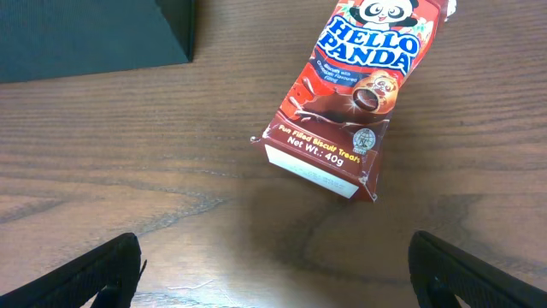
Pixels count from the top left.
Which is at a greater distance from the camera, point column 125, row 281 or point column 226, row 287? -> point column 226, row 287
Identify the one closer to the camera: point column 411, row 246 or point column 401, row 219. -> point column 411, row 246
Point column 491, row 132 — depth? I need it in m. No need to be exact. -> 0.18
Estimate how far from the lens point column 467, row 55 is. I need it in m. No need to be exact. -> 0.20
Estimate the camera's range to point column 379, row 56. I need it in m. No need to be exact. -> 0.15
